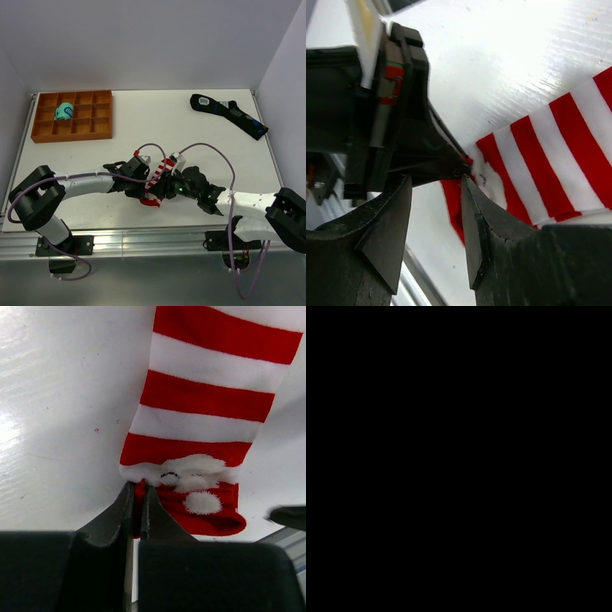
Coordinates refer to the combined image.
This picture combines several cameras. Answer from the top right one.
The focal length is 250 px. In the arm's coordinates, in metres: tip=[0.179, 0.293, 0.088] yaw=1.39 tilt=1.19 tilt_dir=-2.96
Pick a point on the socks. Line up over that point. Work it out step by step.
Socks: pixel (554, 159)
Spot straight below the gripper: (501, 187)
Gap right in the picture ≈ 0.043 m
Gap up in the picture ≈ 0.019 m
Picture right, in the arm's axes = (cos(yaw), sin(yaw)) = (cos(1.39), sin(1.39)) = (0.180, 0.984)
Picture up, in the arm's axes = (-sin(yaw), cos(yaw)) = (-0.984, 0.180)
Move = gap right × picture right + gap up × picture up = 0.043 × (0.180, 0.984) + 0.019 × (-0.984, 0.180) = (-0.011, 0.046) m
Goal = tip + move = (0.179, 0.293) + (-0.011, 0.046) = (0.168, 0.339) m
Distance to move = √((-0.011)² + 0.046²) = 0.047 m
Lined up before the move (within 0.02 m)? 0.047 ≥ 0.02, so no
